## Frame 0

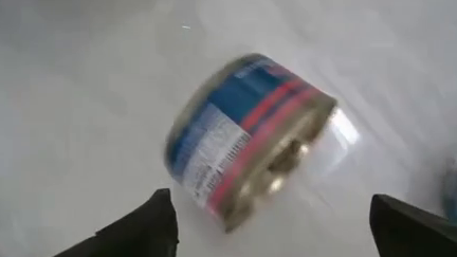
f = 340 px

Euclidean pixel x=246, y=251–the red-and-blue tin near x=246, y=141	110 mm.
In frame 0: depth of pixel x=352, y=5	231 mm.
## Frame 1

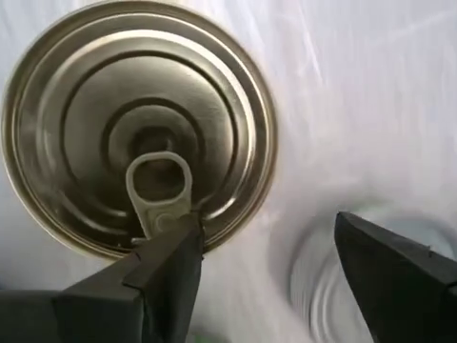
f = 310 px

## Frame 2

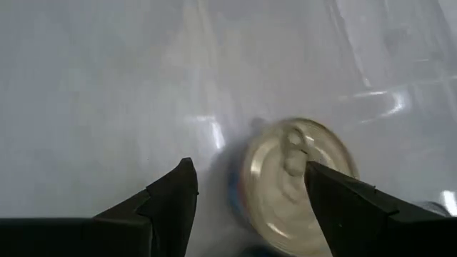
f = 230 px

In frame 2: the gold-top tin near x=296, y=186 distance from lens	142 mm.
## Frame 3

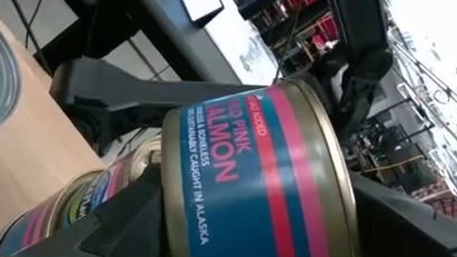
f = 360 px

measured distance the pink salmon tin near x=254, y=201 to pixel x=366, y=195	28 mm.
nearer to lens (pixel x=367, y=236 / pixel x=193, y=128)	Pixel x=367, y=236.
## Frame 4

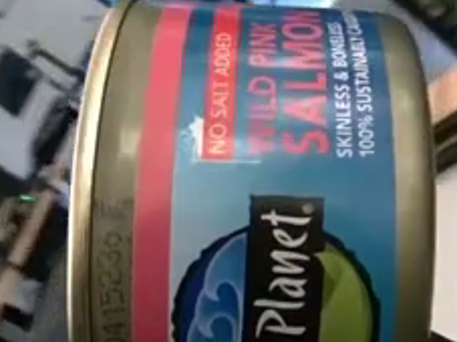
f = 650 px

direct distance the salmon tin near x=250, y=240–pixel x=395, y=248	18 mm.
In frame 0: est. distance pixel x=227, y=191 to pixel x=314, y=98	47 mm.
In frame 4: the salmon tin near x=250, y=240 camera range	80 mm.
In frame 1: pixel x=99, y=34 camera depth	132 mm.
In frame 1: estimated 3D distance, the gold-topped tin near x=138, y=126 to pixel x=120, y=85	19 mm.
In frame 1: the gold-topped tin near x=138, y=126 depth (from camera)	139 mm.
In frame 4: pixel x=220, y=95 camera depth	86 mm.
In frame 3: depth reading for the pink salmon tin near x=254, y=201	95 mm.
